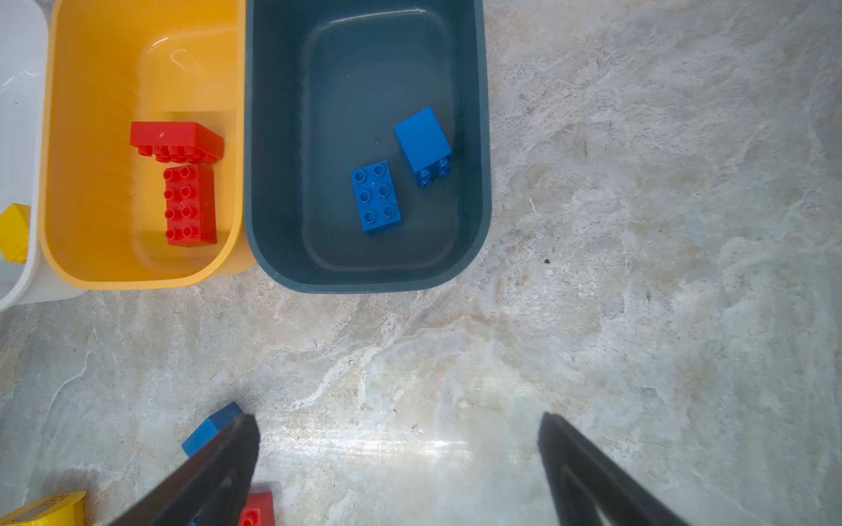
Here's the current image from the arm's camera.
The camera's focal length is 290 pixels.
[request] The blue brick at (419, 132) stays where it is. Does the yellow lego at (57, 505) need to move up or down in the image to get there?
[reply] up
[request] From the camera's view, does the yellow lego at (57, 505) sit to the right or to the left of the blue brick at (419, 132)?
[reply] left
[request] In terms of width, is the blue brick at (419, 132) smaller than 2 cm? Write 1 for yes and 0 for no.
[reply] 0
